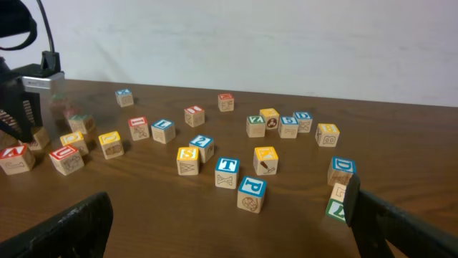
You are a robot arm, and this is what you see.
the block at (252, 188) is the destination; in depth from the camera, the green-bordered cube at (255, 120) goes closer
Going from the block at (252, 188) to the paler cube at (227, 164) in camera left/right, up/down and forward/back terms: 2.9 cm left, 2.4 cm up and 3.6 cm forward.
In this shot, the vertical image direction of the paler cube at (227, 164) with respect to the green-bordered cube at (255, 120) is down.
